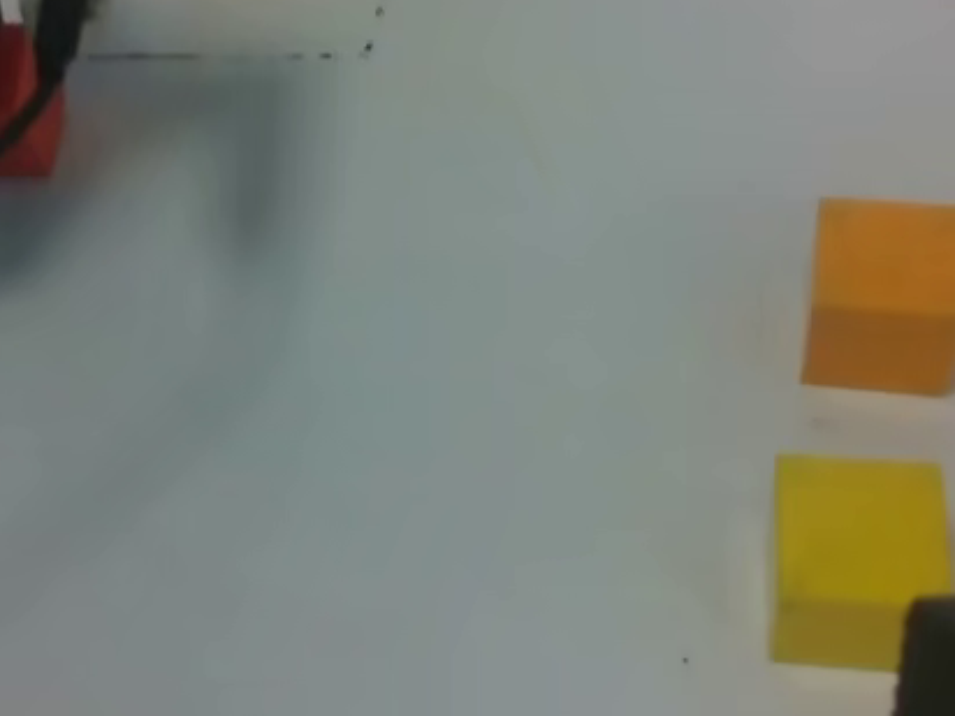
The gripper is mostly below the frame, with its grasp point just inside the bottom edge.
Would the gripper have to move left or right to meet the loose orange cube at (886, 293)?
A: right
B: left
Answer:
A: right
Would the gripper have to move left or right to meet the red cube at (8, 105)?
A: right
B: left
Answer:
B: left
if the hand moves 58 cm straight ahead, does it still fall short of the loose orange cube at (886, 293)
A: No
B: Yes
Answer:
A: No
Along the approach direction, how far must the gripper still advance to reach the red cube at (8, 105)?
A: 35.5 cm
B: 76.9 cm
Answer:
A: 35.5 cm
